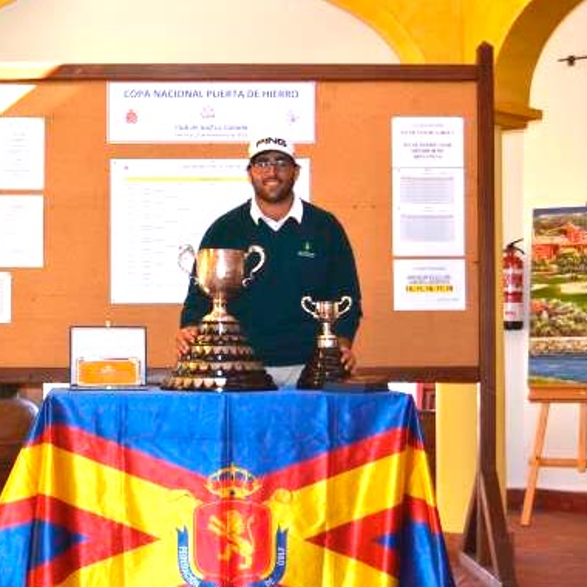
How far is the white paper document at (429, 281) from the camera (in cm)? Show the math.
Edge pixels: (393, 285), (466, 285)
Physical span ≈ 31.3 cm
Span in pixels = 466 - 393 = 73 px
Focal length ≈ 1300 px
Depth = focal length * physical span / span in pixels = 1300 * 31.3 / 73 = 557.4 cm
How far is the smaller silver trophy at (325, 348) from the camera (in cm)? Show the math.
Edge pixels: (323, 300), (320, 389)
Physical span ≈ 30.8 cm
Span in pixels = sqrt((323 - 320)^2 + (389 - 300)^2) = 89 px
Depth = focal length * physical span / span in pixels = 1300 * 30.8 / 89 = 449.9 cm
